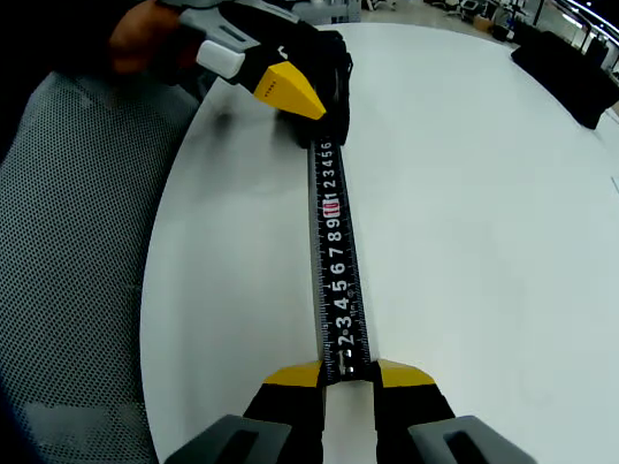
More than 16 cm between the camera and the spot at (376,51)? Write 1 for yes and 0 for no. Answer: 1
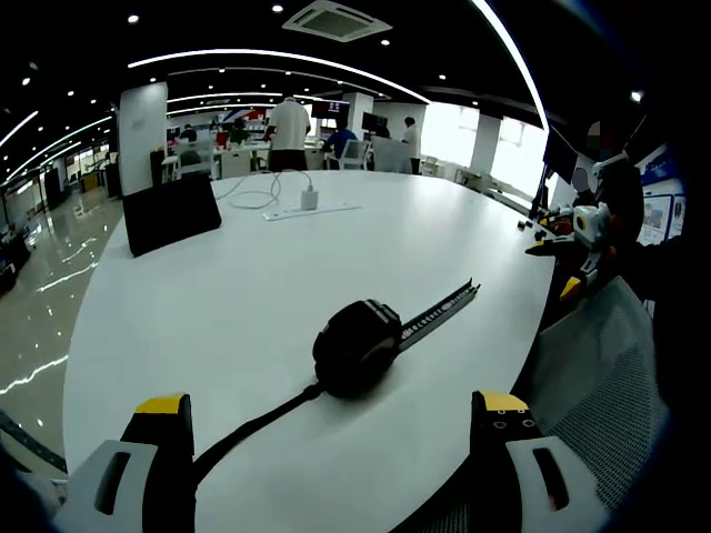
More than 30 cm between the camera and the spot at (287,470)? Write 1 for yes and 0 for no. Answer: 0
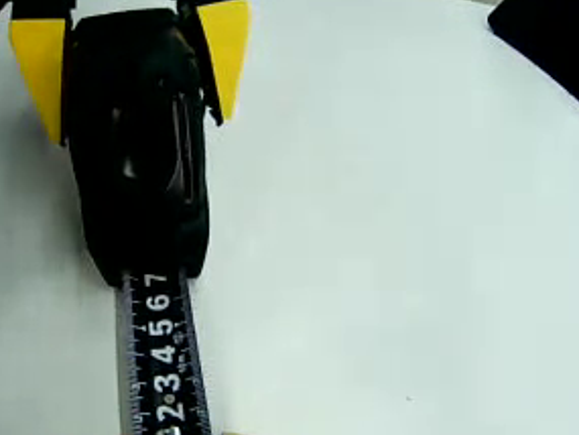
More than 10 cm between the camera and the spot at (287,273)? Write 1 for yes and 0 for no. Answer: 1
